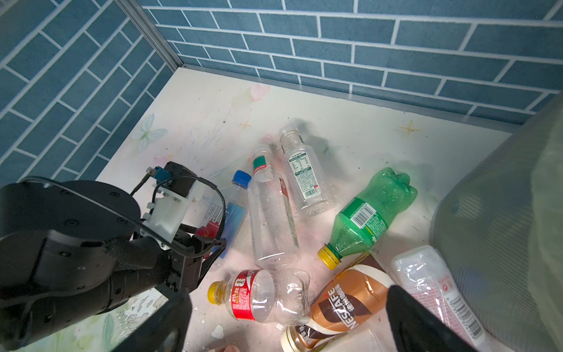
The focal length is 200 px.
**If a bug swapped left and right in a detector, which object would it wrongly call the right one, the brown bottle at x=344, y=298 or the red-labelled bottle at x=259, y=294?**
the red-labelled bottle

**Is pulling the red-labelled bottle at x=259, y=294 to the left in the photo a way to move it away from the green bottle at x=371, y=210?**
yes

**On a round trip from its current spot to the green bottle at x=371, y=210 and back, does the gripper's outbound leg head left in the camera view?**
no

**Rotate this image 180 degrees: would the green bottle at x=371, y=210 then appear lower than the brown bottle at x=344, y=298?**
yes

